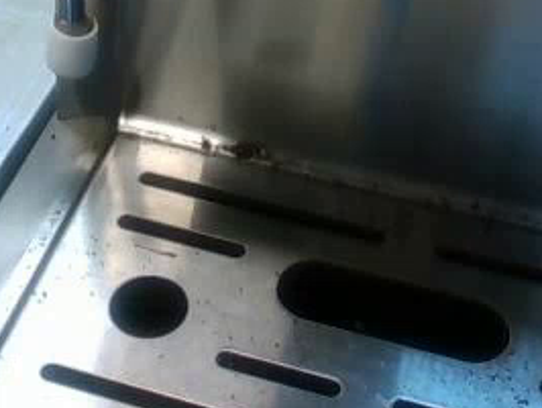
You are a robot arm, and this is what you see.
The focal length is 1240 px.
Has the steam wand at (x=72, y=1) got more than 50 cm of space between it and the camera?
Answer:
no
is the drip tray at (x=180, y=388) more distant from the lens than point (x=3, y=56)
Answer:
no
